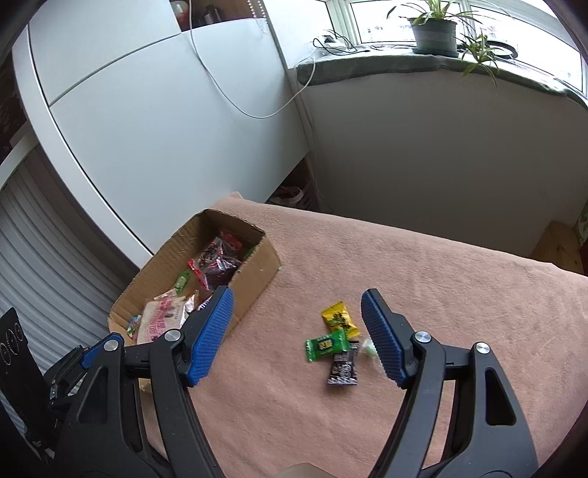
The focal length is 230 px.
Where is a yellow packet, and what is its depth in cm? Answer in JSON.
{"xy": [335, 316], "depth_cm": 23.9}
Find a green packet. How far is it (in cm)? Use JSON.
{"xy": [335, 342], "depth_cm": 21.1}
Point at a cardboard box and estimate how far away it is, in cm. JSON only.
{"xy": [160, 273], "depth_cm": 32.5}
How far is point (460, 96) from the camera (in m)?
0.385
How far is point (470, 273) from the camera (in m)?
0.217
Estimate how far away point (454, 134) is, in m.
0.469
